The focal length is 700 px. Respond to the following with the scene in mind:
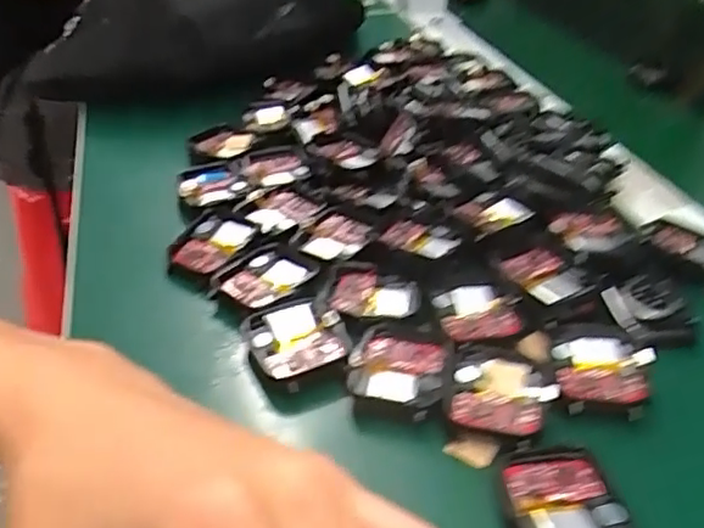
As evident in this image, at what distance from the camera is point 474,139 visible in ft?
1.34

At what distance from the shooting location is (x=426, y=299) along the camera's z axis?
31.1cm

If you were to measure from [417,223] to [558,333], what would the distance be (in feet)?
0.30

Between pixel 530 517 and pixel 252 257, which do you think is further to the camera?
pixel 252 257

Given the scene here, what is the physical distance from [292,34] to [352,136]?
0.12m

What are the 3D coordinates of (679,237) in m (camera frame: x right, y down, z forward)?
(0.164, -0.013, 0.350)

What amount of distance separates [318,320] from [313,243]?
5.9cm

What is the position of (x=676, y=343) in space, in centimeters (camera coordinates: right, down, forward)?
(13.6, 3.3, 29.1)

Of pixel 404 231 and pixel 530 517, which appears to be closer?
pixel 530 517

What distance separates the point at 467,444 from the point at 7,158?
0.95m

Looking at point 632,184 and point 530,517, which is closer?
point 530,517

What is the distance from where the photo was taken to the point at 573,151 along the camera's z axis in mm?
405

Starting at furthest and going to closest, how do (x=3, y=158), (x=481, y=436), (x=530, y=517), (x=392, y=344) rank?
(x=3, y=158), (x=392, y=344), (x=481, y=436), (x=530, y=517)

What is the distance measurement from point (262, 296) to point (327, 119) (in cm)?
16.8

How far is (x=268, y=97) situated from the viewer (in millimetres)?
497

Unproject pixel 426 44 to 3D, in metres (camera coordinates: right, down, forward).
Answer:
(0.063, -0.184, 0.581)

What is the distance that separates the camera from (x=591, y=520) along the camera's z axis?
22.5 centimetres

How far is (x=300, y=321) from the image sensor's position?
0.985ft

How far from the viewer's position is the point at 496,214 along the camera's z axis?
0.36 metres

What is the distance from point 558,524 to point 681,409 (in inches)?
3.03

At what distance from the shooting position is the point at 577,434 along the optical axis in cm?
25.2

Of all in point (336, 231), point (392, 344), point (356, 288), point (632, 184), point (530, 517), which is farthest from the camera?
point (632, 184)

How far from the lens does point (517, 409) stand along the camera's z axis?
262mm
